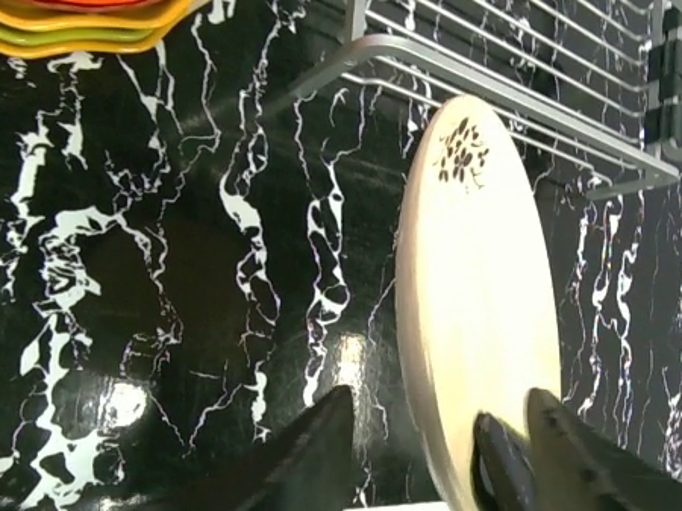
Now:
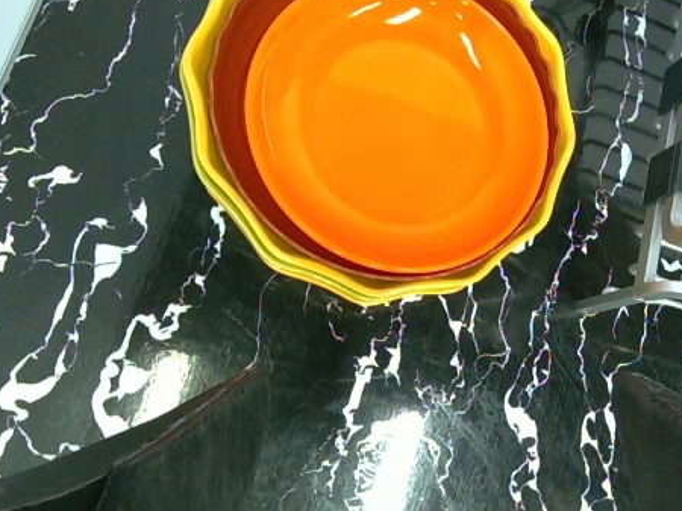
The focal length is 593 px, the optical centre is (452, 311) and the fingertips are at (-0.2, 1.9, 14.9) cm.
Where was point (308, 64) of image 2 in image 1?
out of view
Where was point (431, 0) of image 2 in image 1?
out of view
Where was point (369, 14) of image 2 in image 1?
out of view
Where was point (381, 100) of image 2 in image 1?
out of view
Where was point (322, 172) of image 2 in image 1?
out of view
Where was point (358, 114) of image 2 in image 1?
out of view
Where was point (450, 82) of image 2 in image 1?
out of view
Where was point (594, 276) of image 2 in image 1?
[306, 58]
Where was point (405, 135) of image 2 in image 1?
out of view
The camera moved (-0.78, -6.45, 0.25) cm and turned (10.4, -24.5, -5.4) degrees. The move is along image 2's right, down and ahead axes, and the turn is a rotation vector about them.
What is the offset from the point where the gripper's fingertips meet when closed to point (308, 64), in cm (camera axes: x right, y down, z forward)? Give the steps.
In image 1: out of view, so can't triangulate
Depth: about 27.9 cm
Right of the camera = (x - centre x) * depth / focal length = (308 - 452) * 27.9 / 593 = -6.8 cm
Down from the camera = (y - centre y) * depth / focal length = (64 - 311) * 27.9 / 593 = -11.6 cm
From the fingertips = (right, down, depth) - fingertips = (-6.8, -11.6, 27.9) - (-0.2, 1.9, 14.9) = (-6.6, -13.5, 13.0) cm
Between the fingers? no
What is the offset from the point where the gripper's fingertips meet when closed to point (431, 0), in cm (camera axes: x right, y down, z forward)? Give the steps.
In image 1: out of view, so can't triangulate
Depth: about 29.7 cm
Right of the camera = (x - centre x) * depth / focal length = (431 - 452) * 29.7 / 593 = -1.1 cm
Down from the camera = (y - centre y) * depth / focal length = (0 - 311) * 29.7 / 593 = -15.6 cm
From the fingertips = (right, down, depth) - fingertips = (-1.1, -15.6, 29.7) - (-0.2, 1.9, 14.9) = (-0.9, -17.5, 14.8) cm
Between the fingers? no
